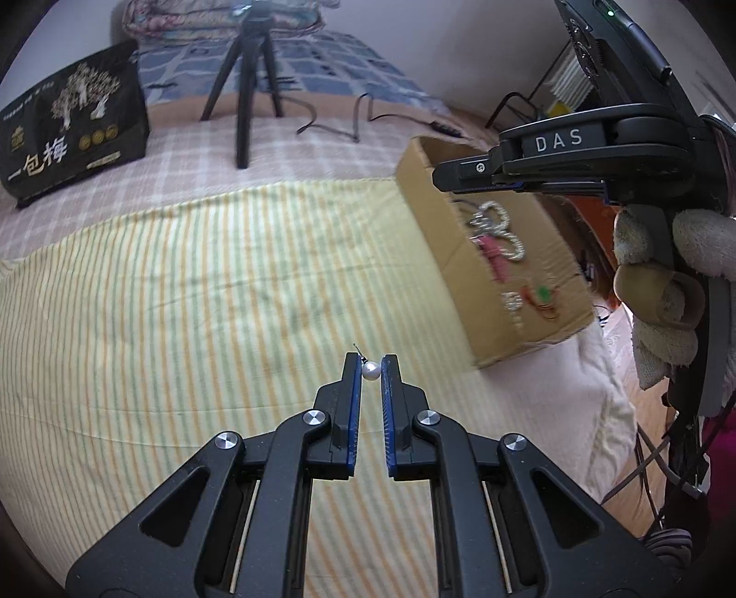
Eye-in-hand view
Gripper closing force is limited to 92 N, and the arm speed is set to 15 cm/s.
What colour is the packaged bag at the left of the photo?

Black

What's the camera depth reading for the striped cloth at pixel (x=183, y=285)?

~18.4cm

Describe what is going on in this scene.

A black two-jawed gripper holds a small white pearl-like bead above a striped cloth. A cardboard box with small jewellery-like items sits to the right, near another black device held by a gloved hand. A black package and the legs of a tripod are towards the back.

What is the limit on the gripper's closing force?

The gripper's closing force is limited to 92 N.

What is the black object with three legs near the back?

A tripod

